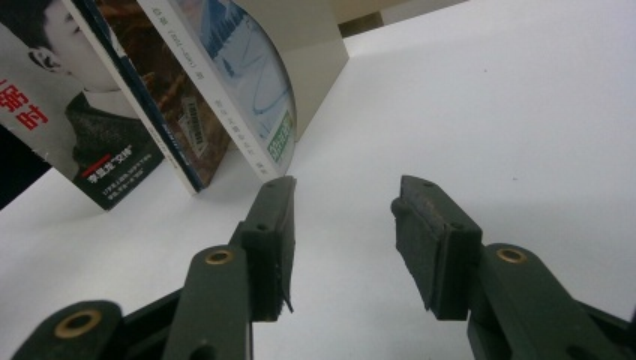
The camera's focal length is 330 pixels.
By my estimate, the spot at [137, 56] is 20.4 cm from the camera.
By my estimate, the spot at [240, 24] is 20.7 cm from the camera.
By my estimate, the spot at [134, 269] is 23.2 cm from the camera.
By my estimate, the spot at [171, 236] is 24.3 cm from the camera.
By my estimate, the spot at [153, 42] is 21.5 cm from the camera.
By my estimate, the spot at [140, 287] is 21.6 cm from the camera.
Seen from the camera, the spot at [498, 210] lies at a depth of 14.8 cm.
A string stretched from the spot at [240, 24] to the spot at [134, 269] would measure 18.4 cm.
